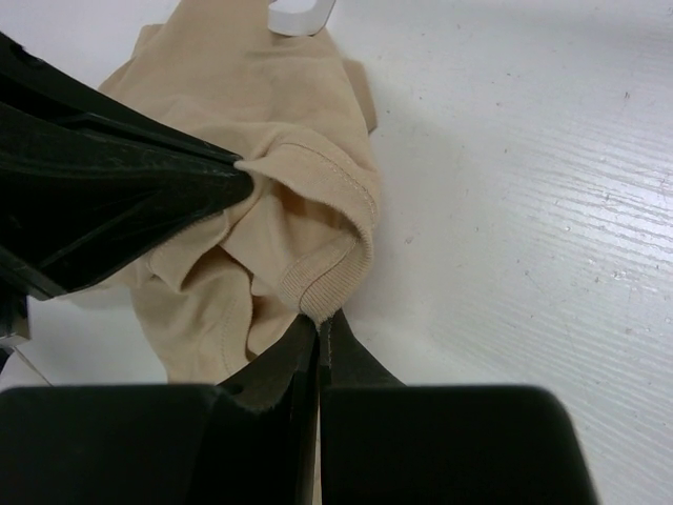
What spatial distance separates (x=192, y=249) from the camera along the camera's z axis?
0.187m

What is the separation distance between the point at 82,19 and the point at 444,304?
459 millimetres

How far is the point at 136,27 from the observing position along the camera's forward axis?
1.246ft

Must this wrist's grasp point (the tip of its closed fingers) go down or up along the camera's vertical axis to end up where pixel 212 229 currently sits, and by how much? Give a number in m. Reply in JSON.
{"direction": "up", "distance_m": 0.030}

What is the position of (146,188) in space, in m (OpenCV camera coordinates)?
(-0.066, -0.023, 0.143)

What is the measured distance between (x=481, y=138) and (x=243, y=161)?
0.456 ft

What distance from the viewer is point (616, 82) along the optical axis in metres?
0.208

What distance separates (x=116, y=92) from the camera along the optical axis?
304 millimetres

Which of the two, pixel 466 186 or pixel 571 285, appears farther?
pixel 466 186

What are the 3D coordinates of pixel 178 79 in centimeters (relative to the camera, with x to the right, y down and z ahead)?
(-11.2, -12.3, 28.7)

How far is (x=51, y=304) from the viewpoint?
0.382 meters

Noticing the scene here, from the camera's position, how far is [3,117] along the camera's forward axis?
4.04 inches

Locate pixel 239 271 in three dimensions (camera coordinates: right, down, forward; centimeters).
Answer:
(-4.9, 0.8, 20.5)

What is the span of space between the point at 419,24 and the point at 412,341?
0.639ft

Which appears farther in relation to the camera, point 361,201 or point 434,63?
point 434,63

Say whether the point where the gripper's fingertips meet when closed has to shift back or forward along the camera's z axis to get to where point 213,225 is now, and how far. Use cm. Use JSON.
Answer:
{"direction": "forward", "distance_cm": 2.9}

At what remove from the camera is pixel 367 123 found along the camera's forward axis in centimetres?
25.9

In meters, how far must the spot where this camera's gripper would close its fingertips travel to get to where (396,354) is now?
0.104

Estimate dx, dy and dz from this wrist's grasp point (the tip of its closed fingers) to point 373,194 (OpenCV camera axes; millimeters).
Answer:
(18, -42, 3)

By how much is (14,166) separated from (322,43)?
21.7cm

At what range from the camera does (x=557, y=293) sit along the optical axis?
0.208 metres

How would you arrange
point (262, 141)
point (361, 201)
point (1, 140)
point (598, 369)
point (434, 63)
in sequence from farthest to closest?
point (434, 63) → point (598, 369) → point (262, 141) → point (361, 201) → point (1, 140)

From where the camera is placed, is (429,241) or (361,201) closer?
(361,201)

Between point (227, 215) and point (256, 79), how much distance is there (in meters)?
0.129

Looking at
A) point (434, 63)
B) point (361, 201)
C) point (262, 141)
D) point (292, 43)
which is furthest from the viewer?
point (292, 43)

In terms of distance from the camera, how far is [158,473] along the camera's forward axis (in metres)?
0.029

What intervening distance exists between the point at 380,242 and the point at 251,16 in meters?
0.187
